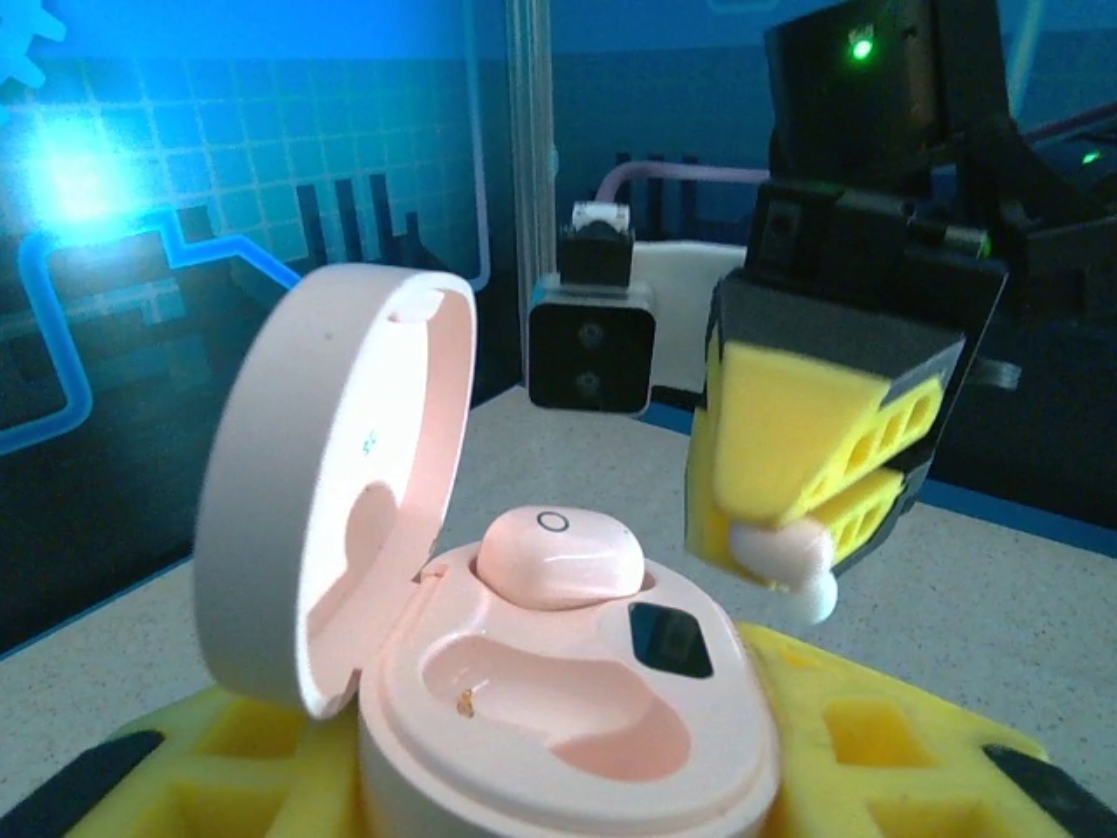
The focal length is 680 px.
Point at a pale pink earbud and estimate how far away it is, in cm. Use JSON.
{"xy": [548, 557], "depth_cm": 7.7}
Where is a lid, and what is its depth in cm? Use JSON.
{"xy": [288, 536], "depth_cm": 4.6}
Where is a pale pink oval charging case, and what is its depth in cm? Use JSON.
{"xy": [498, 755], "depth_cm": 5.1}
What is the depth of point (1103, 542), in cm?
61.3
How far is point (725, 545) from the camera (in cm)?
14.4
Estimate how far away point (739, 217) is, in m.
0.737
